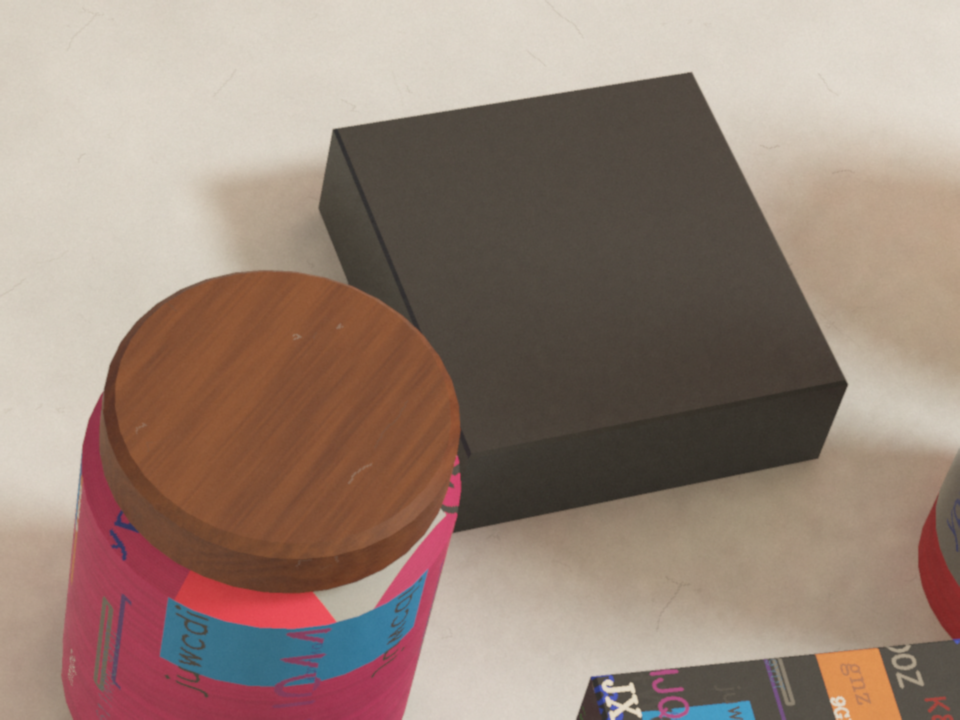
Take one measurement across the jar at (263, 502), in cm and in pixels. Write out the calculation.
Real size ≈ 6.9 cm
Endpoints: (78, 484), (454, 522)
Size in the image = √((454 - 78)² + (522 - 484)²) = 378 px
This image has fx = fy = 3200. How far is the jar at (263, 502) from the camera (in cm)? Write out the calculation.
Distance = focal length · real size / size in the image = 3200 · 6.9 / 378 = 58.4 cm
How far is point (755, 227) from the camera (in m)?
0.709
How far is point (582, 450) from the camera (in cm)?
67.2
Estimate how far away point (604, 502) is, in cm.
69.3
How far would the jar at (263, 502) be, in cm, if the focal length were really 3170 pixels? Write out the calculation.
Distance = focal length · real size / size in the image = 3170 · 6.9 / 378 = 57.9 cm
